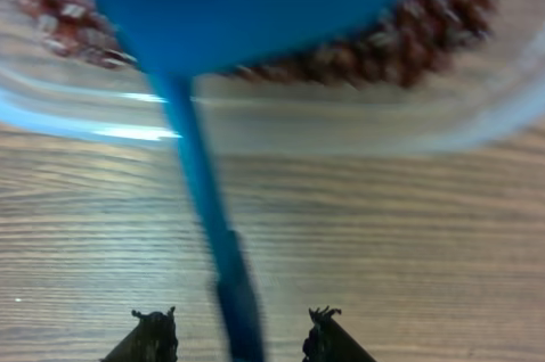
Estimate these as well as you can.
The vertical direction in the image that takes the gripper away from the blue scoop seen at x=292, y=23 is down.
Considering only the image's vertical axis, the way the blue scoop seen at x=292, y=23 lies from the bowl seen at x=54, y=95 is up.
For the bowl seen at x=54, y=95 to line up with the gripper, a person would need to move it in this view to the right.
The bowl seen at x=54, y=95, compared to the blue scoop seen at x=292, y=23, appears on the left side in the image.
